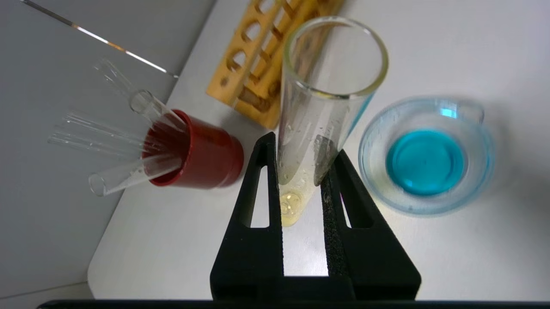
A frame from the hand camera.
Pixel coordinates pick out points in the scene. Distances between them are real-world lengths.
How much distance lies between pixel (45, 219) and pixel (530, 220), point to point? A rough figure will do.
About 56 cm.
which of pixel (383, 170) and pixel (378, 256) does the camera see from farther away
I'd go with pixel (383, 170).
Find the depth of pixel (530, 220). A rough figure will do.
Maybe 20 cm.
